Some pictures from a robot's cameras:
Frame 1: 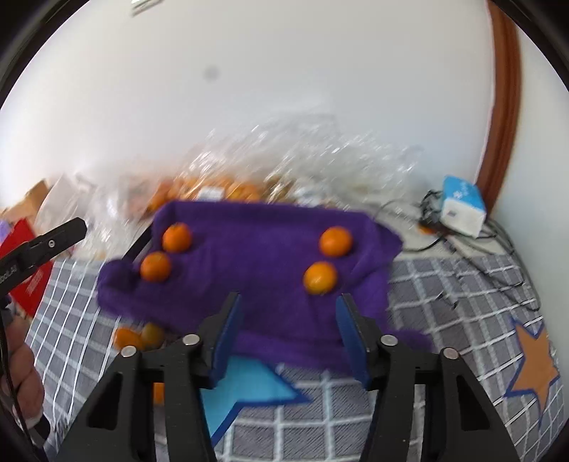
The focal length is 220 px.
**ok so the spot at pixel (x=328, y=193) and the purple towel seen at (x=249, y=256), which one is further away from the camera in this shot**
the spot at pixel (x=328, y=193)

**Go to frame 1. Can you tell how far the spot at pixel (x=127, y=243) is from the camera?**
11.4 inches

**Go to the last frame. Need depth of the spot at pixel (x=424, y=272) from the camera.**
9.8 inches

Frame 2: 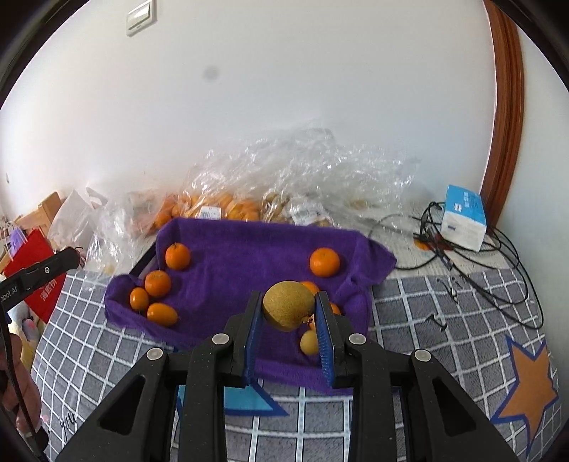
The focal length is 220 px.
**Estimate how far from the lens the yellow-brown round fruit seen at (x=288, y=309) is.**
4.1 inches

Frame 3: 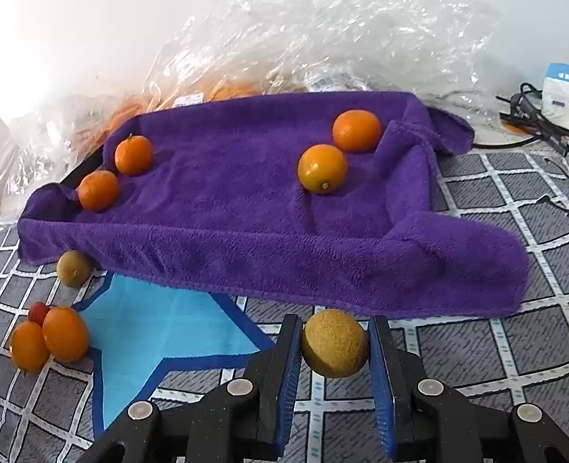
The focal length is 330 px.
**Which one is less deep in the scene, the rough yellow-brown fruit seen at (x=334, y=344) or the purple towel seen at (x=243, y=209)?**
the rough yellow-brown fruit

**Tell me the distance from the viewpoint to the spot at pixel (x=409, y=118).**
9.2 inches

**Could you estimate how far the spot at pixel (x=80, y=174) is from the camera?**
11.8 inches

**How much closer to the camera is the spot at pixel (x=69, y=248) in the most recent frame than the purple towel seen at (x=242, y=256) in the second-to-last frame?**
4.6 inches

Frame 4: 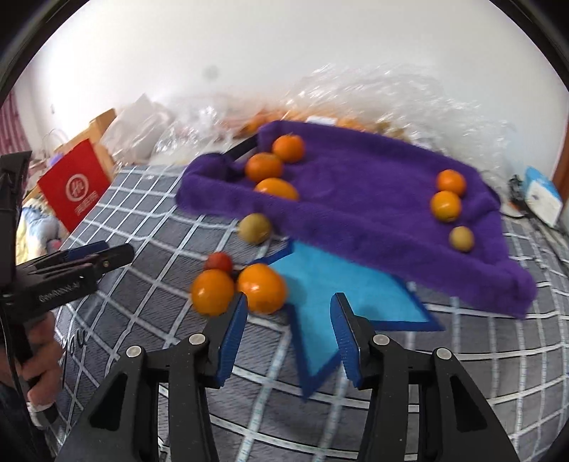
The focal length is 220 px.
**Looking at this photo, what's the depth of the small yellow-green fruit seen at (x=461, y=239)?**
6.0 inches

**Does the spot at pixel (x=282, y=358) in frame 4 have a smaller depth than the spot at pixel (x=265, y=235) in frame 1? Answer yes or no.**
yes

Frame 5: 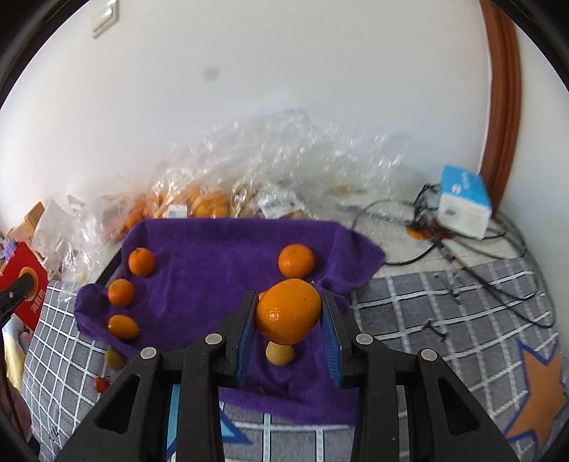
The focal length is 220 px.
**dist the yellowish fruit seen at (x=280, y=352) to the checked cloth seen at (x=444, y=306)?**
6.9 inches

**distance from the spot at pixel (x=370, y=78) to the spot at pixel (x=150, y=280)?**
18.3 inches

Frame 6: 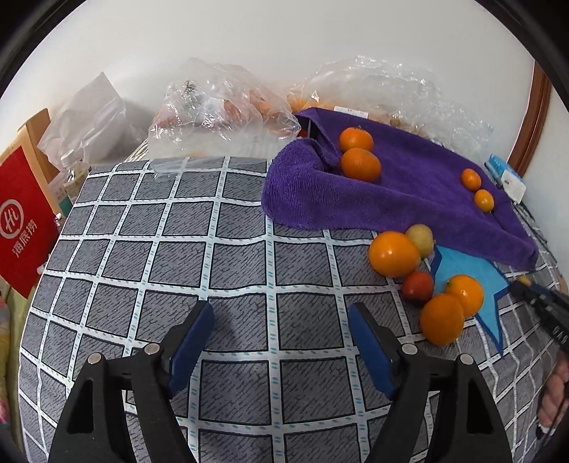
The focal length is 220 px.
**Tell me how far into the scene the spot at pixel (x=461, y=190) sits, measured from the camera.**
9.3 inches

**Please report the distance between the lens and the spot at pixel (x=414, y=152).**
10.8 inches

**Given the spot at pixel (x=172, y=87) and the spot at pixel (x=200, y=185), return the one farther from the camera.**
the spot at pixel (x=172, y=87)

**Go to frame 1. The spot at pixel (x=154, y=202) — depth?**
13.9 inches

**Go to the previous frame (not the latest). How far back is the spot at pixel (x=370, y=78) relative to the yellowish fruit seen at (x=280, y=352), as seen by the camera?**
4.3 inches

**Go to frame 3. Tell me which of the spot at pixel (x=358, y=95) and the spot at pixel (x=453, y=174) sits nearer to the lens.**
the spot at pixel (x=453, y=174)

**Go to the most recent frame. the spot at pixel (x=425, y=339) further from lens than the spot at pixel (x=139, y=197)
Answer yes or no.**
no

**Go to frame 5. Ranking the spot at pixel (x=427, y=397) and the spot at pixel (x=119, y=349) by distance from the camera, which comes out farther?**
the spot at pixel (x=119, y=349)

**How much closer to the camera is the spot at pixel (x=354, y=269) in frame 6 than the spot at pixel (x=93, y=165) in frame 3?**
6.8 inches

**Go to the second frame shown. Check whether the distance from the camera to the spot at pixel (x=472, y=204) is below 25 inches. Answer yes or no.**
yes

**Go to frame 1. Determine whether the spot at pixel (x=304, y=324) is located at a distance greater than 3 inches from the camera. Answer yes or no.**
yes

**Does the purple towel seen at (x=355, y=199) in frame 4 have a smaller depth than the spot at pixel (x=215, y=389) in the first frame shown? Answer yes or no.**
no

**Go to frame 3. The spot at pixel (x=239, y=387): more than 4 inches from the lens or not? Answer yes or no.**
no

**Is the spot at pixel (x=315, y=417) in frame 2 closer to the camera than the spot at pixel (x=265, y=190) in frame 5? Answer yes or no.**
yes

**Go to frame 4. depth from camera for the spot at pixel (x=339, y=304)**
4.0 inches

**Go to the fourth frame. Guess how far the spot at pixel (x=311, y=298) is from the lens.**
6.1 inches

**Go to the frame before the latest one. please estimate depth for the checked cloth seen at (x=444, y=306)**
7.2 inches

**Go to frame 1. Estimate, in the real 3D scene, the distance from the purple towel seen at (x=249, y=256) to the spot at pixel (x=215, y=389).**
6.7 inches

